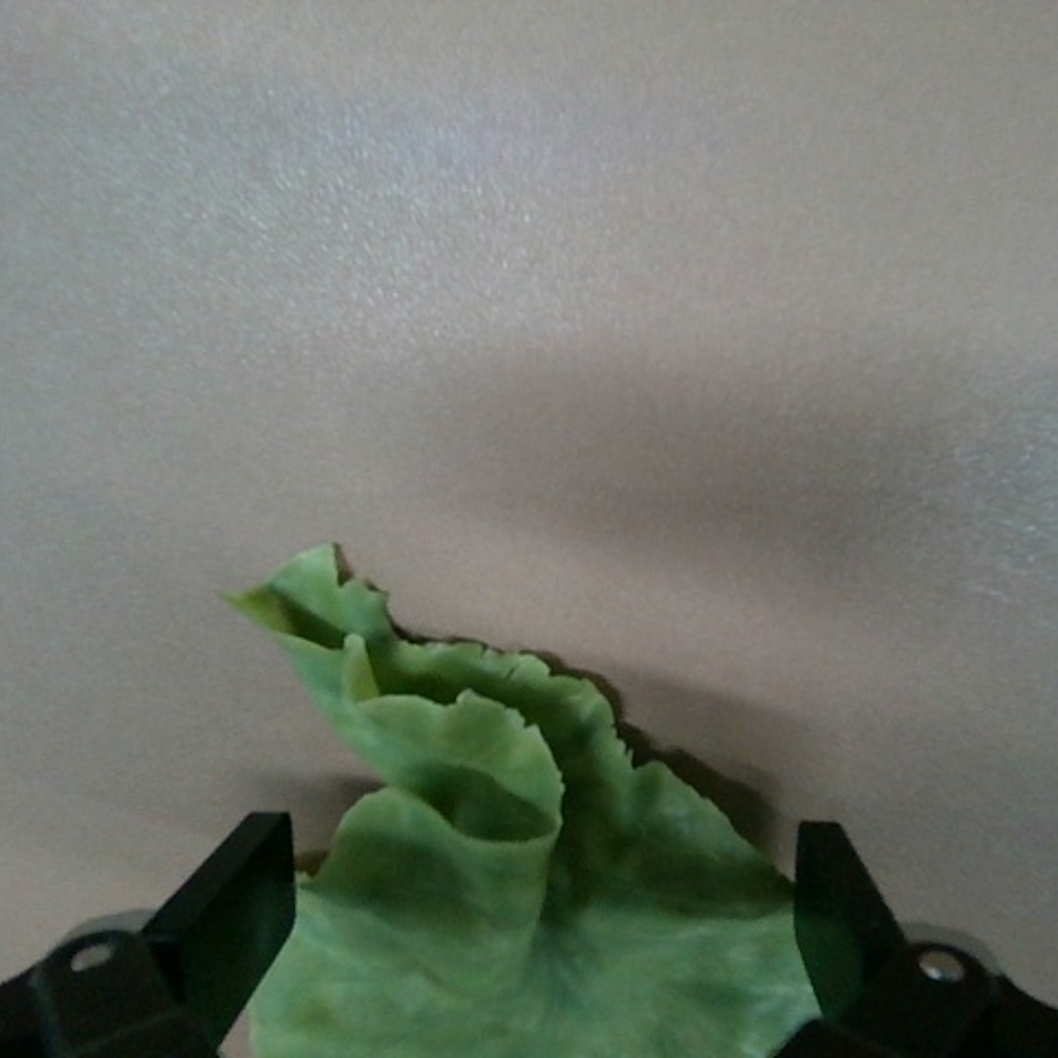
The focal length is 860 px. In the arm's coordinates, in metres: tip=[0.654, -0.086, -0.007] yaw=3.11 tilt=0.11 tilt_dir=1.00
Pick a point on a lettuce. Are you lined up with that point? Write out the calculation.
Lettuce: at (525, 880)
Going straight down, the gripper lands at: (546, 861)
Error right in the image ≈ 0.000 m
Error up in the image ≈ 0.010 m (as if seen from straight overhead; perspective puts the point's pixel below the landing spot)
Image right, in the arm's axes = (cos(yaw), sin(yaw)) = (cos(3.11), sin(3.11)) = (-1.000, 0.032)
Image up, in the arm's axes = (-sin(yaw), cos(yaw)) = (-0.032, -1.000)
Move = error right × image right + error up × image up = 0.000 × (-1.000, 0.032) + 0.010 × (-0.032, -1.000) = (0.000, -0.010) m
Target = tip + move = (0.654, -0.086) + (0.000, -0.010) = (0.654, -0.096) m
Length of the move = √(0.000² + (-0.010)²) = 0.010 m
Lined up (within 0.02 m)? 0.010 < 0.02, so yes
